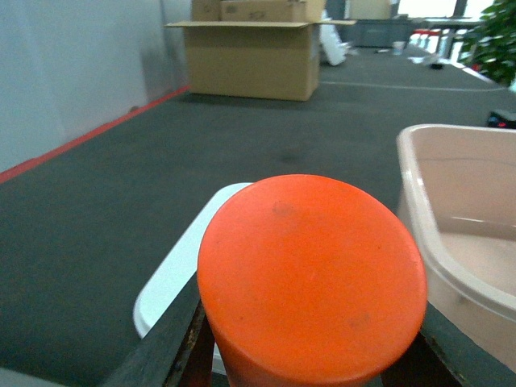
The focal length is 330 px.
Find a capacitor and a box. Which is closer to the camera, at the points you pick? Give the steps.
Capacitor: at (313, 278), depth ≈ 6.2 cm
Box: at (420, 211), depth ≈ 25.8 cm
Compare the depths: 6.2 < 25.8
Closer: capacitor
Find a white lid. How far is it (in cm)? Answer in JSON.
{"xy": [179, 269], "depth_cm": 40.6}
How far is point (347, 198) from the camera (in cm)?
7.1
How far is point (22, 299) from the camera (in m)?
0.389
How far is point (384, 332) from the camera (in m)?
0.059
